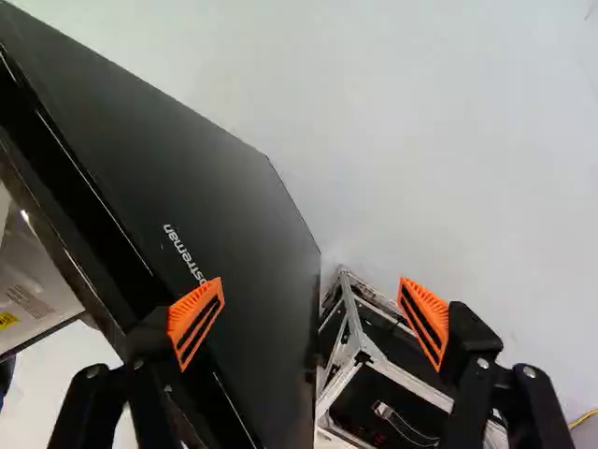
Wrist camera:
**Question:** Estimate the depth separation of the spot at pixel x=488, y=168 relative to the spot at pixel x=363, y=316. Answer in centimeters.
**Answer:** about 25.2 cm

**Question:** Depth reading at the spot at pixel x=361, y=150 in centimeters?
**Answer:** about 87.7 cm

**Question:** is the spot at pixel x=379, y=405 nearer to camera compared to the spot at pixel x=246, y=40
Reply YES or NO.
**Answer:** YES

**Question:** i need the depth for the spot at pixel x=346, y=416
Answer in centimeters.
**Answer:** about 46.6 cm

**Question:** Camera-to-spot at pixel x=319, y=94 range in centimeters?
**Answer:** about 85.4 cm

